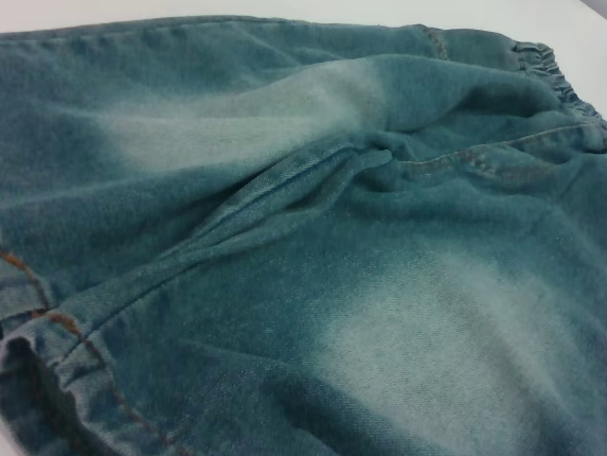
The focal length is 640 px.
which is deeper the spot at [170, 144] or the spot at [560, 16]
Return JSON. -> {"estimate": "spot at [560, 16]"}
